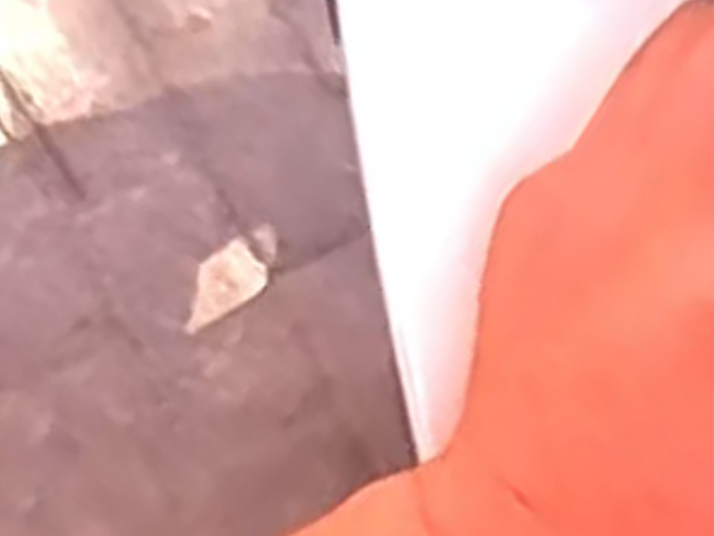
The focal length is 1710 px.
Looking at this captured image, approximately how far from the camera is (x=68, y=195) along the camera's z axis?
3.697 ft

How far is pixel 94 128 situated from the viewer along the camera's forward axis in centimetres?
115.6

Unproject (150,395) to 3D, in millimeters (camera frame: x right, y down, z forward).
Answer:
(-128, 79, 1058)

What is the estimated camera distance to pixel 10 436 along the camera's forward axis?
104.6cm

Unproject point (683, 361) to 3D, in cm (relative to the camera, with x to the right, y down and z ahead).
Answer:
(5.9, 1.7, 31.4)

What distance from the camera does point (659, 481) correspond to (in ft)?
1.062

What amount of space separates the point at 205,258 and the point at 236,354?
74mm

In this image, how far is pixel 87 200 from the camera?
44.15 inches

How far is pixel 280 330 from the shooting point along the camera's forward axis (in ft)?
3.517

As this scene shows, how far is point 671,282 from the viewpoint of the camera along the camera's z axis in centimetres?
31.7

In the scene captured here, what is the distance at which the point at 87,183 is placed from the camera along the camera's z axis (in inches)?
44.43

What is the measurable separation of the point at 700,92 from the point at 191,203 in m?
0.817

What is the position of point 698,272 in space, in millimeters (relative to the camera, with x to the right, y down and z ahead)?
(62, 1, 315)

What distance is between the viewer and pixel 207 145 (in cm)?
114.7
